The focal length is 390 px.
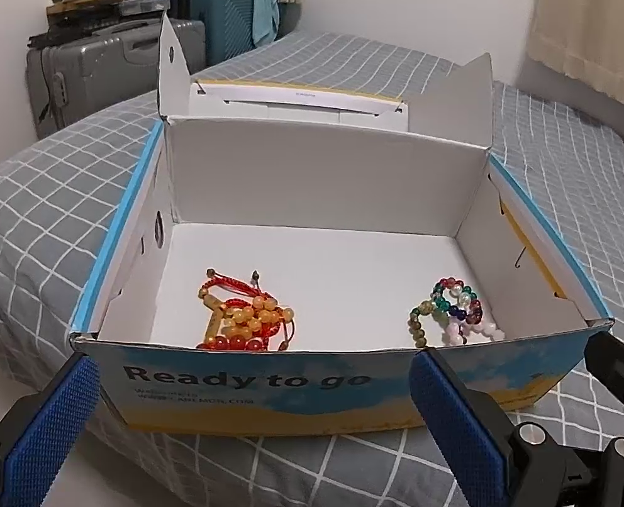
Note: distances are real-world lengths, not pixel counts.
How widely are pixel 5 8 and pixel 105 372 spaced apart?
0.931 meters

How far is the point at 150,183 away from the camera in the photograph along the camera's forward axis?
0.260 metres

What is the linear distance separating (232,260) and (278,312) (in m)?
0.077

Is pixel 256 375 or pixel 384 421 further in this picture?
pixel 384 421

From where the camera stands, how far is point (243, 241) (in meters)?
0.380

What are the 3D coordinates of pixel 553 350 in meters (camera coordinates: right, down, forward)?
(0.160, 0.062, 0.211)

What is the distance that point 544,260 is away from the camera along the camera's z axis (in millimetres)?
289

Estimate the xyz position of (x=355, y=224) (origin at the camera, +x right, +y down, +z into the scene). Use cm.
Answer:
(4.7, -3.1, 41.6)

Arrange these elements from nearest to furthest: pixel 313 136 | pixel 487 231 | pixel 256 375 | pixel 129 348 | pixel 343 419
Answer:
pixel 129 348
pixel 256 375
pixel 343 419
pixel 313 136
pixel 487 231

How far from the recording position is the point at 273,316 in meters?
0.307

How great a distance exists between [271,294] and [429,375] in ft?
0.793

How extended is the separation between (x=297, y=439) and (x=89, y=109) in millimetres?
762

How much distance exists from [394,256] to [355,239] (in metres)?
0.045

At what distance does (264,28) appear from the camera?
113.5 centimetres

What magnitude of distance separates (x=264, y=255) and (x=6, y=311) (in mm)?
280

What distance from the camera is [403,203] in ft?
1.327

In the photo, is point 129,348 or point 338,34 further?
point 338,34

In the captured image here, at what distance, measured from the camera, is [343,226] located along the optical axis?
41.6 centimetres

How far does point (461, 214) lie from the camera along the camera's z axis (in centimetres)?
42.2

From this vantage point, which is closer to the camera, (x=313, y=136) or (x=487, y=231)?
(x=313, y=136)

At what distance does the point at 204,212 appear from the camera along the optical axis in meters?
0.380

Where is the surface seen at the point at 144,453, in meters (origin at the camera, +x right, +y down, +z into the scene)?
(-0.164, 0.207, 0.330)

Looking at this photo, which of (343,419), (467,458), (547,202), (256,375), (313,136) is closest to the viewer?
(467,458)
